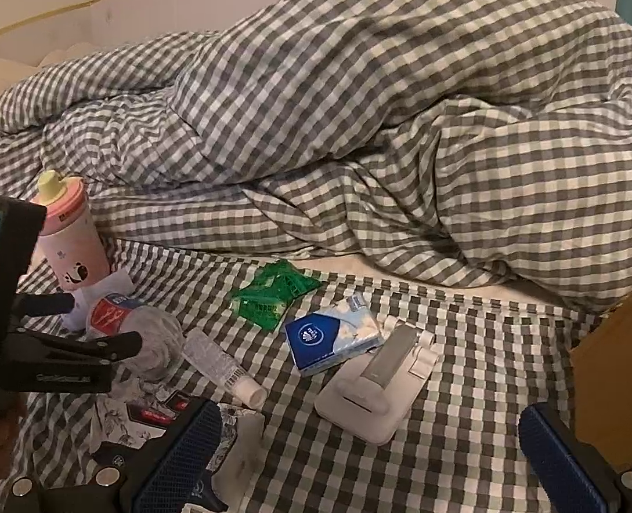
Is the point at (546, 112) or the point at (178, 81) the nearer one?
point at (546, 112)
How far away from the viewer does the duvet at (401, 129) sit, in centimeters? Number only.
31
Distance of the point at (471, 229) from camera < 70 cm? True or false?
true
How far is the point at (178, 81) away from the duvet at (401, 129), in centimeters? Number only.
24
what's the real distance the point at (390, 236) to the point at (104, 360)
In centimeters, please. Number only.
29
What's the range from the camera to the point at (260, 255), in centimeters? Number only.
42
